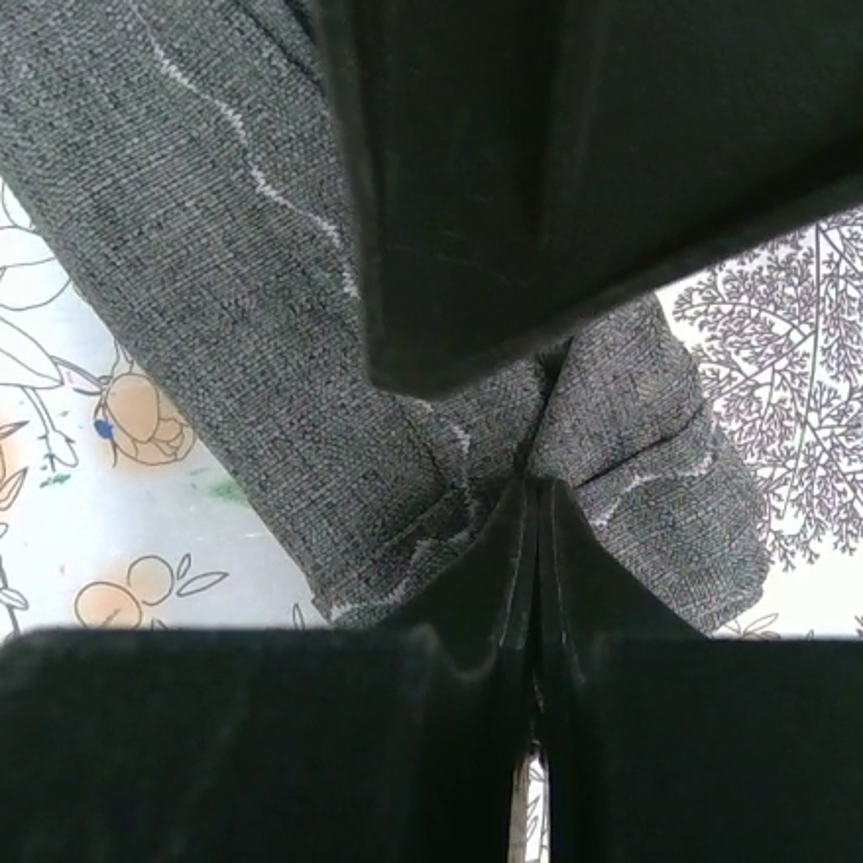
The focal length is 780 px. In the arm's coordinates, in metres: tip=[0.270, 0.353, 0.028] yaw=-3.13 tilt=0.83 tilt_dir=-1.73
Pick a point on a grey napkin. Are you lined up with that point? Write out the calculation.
Grey napkin: at (128, 65)
Spot straight below the gripper: (529, 487)
Offset right in the picture ≈ -0.076 m
Offset up in the picture ≈ 0.082 m
Picture right, in the arm's axes = (cos(yaw), sin(yaw)) = (cos(-3.13), sin(-3.13)) = (-1.000, -0.012)
Picture up, in the arm's axes = (-sin(yaw), cos(yaw)) = (0.012, -1.000)
Move = offset right × picture right + offset up × picture up = -0.076 × (-1.000, -0.012) + 0.082 × (0.012, -1.000) = (0.077, -0.081) m
Target = tip + move = (0.270, 0.353) + (0.077, -0.081) = (0.347, 0.272) m
Distance to move = √(0.077² + (-0.081)²) = 0.112 m
Lined up (within 0.02 m)? 0.112 ≥ 0.02, so no
